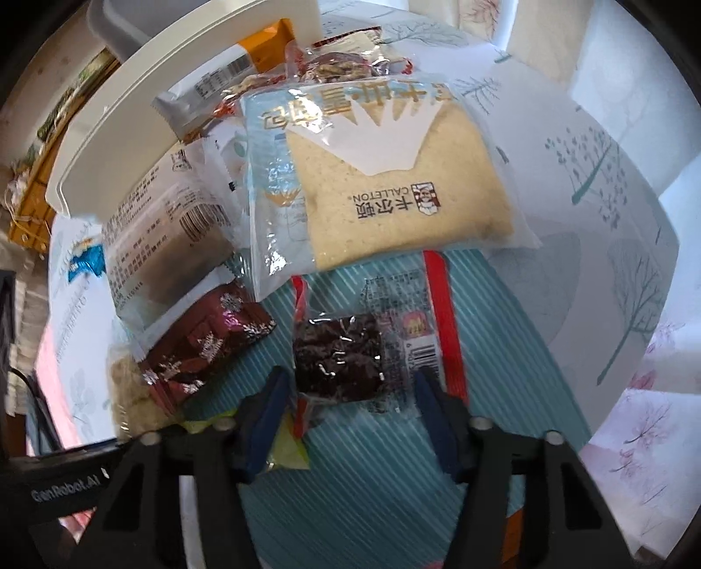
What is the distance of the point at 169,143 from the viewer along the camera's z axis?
0.508 feet

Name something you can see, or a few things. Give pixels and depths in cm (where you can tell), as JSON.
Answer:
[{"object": "black housing", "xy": [66, 482]}, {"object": "dark snack pack", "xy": [351, 355], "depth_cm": 12.8}, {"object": "clear bread pack", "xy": [394, 175]}]

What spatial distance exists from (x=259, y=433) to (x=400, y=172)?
0.411ft

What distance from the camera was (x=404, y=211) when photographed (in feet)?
0.39

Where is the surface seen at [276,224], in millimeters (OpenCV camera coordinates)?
(-38, -38, 127)

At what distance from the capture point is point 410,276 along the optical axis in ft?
0.45

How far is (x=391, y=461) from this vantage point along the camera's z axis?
0.13 metres

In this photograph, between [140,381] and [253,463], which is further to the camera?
[140,381]

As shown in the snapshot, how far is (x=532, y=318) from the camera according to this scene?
0.416 ft

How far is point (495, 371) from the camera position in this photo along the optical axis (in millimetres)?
126

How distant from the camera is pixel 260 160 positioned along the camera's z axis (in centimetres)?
12.6

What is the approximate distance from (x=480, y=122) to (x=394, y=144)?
9.5cm

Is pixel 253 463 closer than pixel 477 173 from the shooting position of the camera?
Yes

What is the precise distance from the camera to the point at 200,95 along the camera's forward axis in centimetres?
13.4

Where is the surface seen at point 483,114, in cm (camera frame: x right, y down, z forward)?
(10.1, -14.3, 15.1)

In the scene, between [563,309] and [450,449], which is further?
[563,309]

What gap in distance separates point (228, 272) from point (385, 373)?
10.0 centimetres

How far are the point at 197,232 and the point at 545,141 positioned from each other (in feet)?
0.83
